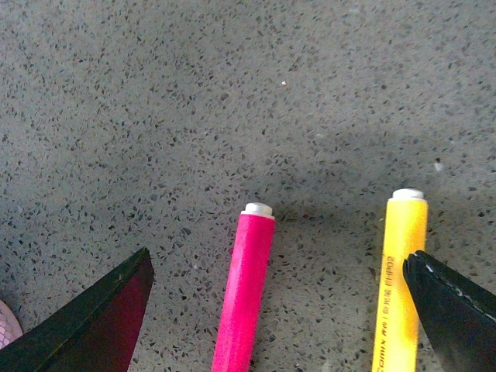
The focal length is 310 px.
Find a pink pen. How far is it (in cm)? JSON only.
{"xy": [257, 224], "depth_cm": 12.5}
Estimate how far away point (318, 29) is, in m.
0.149
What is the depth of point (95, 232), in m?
0.148
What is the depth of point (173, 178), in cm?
14.7
